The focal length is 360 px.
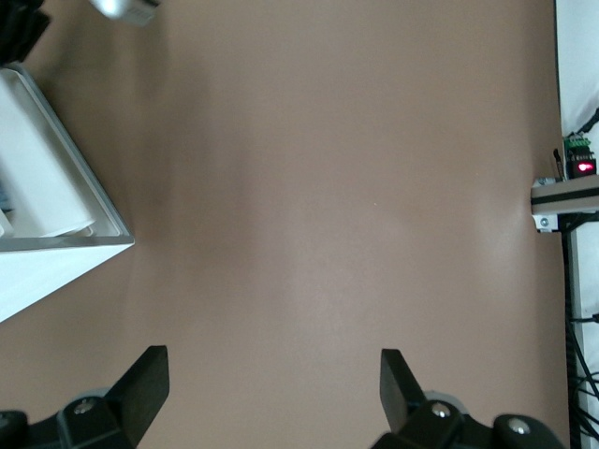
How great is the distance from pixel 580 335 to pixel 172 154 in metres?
0.630

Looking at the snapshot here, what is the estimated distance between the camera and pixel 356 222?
0.505 metres

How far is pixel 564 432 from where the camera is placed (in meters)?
0.512

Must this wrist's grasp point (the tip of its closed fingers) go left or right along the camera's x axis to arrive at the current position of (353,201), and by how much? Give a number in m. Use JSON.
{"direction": "right", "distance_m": 0.082}

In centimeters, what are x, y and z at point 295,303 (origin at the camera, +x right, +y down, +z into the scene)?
(-0.9, 10.7, 49.8)

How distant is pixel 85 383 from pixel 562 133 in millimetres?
755

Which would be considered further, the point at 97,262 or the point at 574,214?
the point at 574,214

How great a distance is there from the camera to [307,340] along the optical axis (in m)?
0.498

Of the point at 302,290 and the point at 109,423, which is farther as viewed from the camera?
the point at 302,290

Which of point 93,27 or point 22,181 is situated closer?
point 22,181

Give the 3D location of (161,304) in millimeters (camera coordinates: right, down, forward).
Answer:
(-190, 106, 488)

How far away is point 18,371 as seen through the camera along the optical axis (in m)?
0.476

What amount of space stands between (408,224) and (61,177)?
16.73 inches

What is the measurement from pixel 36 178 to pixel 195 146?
0.637 feet

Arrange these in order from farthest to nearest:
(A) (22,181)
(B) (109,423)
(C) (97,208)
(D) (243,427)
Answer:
1. (D) (243,427)
2. (C) (97,208)
3. (A) (22,181)
4. (B) (109,423)

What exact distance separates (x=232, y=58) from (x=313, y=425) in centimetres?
52.0

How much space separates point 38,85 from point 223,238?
1.068 feet

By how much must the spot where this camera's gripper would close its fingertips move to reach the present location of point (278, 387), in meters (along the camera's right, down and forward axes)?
(-0.021, 0.162, 0.330)

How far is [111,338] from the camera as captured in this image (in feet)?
1.587

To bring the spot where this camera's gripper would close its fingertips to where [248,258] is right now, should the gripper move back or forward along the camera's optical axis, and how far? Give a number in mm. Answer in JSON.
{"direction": "forward", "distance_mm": 332}

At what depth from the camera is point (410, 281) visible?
507 millimetres

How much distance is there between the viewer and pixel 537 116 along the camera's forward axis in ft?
1.713

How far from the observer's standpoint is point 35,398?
1.563 feet

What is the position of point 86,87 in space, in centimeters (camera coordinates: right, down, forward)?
(-29.4, -19.0, 49.0)

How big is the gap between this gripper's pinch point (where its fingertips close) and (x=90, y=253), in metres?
0.313

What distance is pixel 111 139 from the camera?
1.609 feet

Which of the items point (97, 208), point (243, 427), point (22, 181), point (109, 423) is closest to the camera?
point (109, 423)
